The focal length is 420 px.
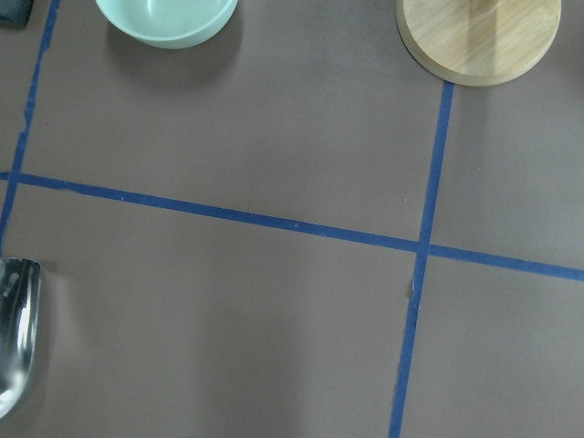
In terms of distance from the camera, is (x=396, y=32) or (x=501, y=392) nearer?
(x=501, y=392)

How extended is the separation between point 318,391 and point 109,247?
0.782 ft

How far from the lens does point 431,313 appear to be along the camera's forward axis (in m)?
0.383

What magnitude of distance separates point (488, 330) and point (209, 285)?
258mm

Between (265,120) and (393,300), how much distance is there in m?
0.208

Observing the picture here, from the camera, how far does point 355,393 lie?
1.252ft

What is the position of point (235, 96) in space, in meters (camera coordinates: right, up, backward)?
(-0.056, 0.118, -0.410)

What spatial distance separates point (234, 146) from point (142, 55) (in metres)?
0.132

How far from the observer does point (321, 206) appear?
397mm

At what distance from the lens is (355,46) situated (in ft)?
1.336

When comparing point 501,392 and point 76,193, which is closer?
point 501,392

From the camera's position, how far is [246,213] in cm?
40.0

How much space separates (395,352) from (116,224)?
0.288 m

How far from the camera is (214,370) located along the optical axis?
39.0cm

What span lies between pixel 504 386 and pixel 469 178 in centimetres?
18.9

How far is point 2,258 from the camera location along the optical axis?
0.404 metres

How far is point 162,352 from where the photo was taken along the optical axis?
394 millimetres

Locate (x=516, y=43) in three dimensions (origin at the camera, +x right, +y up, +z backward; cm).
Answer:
(20.6, 16.0, -38.7)

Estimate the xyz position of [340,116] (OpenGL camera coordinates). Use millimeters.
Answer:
(45, 97, -402)

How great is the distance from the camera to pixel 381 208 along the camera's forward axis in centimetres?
39.3
